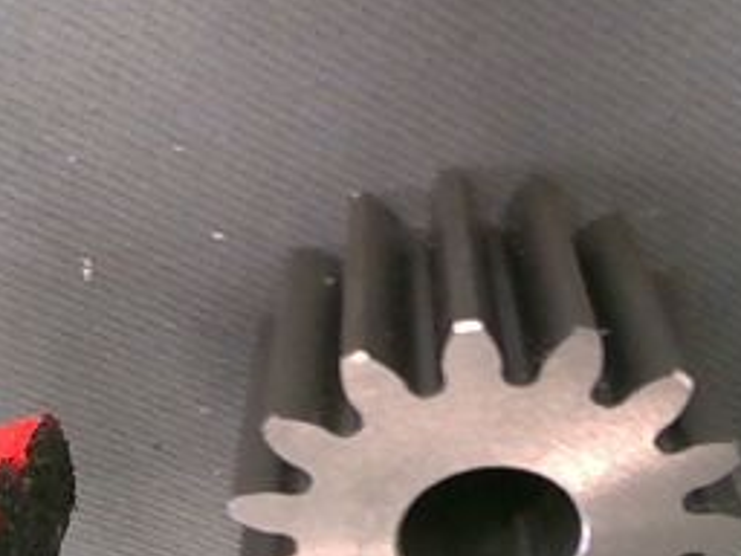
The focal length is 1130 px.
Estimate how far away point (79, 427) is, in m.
0.11
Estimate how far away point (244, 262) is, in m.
0.10
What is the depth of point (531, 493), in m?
0.10
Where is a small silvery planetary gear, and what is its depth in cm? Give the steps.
Position in the image: (571, 499)
Opposite edges: (259, 392), (739, 501)
Apparent size = √((739 - 259)² + (501 - 392)²) = 492 px
True size ≈ 3.8 cm
Distance = focal length × true size / apparent size = 1130 × 3.8 / 492 = 8.7 cm
